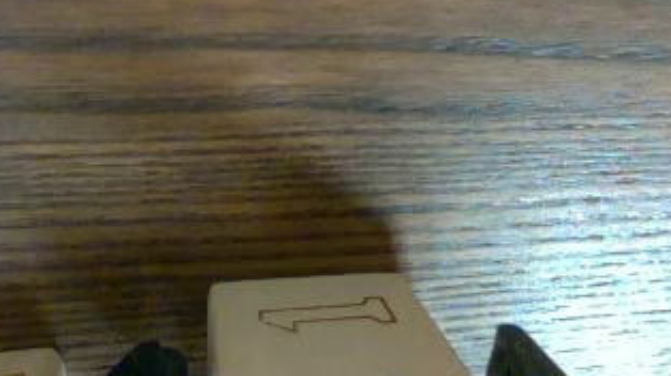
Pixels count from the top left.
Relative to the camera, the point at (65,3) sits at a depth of 8.9 cm.
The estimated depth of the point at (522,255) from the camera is 11.5 cm.
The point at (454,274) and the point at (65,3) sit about 7.1 cm from each other.
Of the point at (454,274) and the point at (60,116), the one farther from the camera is the point at (454,274).
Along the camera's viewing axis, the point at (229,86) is 9.7 cm out.
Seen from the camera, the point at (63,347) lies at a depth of 10.4 cm.
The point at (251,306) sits 9.8 cm from the camera.
